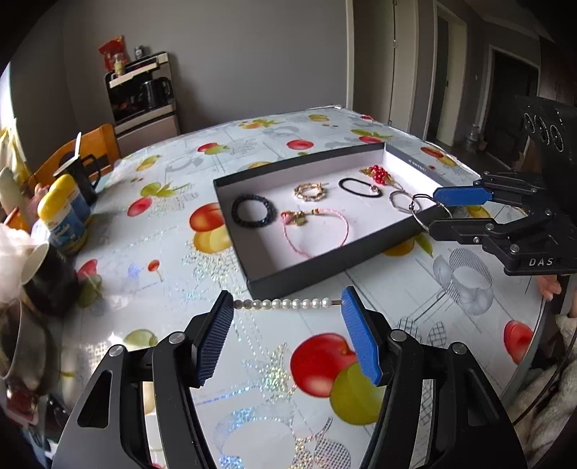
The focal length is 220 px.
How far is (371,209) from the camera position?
26.5cm

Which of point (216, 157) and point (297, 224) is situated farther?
point (216, 157)

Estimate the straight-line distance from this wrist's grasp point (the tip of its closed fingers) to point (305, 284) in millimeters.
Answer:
61

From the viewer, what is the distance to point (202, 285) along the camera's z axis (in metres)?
0.203

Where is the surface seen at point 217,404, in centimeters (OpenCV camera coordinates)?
(-5.3, 12.3, 12.4)

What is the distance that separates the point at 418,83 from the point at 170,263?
101.91 inches

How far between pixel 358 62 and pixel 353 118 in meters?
1.671

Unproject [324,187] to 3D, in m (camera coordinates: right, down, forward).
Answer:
(0.050, -0.072, 0.303)

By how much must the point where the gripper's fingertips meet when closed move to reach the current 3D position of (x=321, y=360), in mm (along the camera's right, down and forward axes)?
(25, 57, 18)

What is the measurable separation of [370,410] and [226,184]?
0.286 meters

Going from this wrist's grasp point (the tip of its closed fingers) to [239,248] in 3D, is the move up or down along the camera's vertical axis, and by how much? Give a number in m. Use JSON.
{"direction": "up", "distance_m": 0.025}

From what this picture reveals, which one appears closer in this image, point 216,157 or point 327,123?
point 216,157

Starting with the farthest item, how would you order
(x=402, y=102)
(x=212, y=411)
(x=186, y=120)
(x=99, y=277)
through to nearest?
(x=402, y=102) > (x=186, y=120) > (x=99, y=277) > (x=212, y=411)

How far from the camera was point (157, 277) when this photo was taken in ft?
0.690

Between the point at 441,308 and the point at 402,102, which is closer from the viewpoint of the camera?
the point at 441,308

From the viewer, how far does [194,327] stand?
79 millimetres

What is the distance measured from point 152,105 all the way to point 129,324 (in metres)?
1.226

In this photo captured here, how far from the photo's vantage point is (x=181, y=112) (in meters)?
1.106

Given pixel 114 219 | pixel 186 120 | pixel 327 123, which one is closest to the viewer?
pixel 114 219

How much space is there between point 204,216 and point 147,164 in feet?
1.061

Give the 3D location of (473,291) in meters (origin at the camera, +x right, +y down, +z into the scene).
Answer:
(0.197, 0.056, 0.170)

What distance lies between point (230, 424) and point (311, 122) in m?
0.638

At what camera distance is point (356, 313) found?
9.1cm

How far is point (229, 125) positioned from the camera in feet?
1.887

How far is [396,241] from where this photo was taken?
0.216 metres

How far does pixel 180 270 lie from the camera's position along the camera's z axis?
8.55 inches

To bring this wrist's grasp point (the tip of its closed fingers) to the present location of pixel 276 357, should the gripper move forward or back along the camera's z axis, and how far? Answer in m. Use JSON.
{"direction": "forward", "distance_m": 0.022}
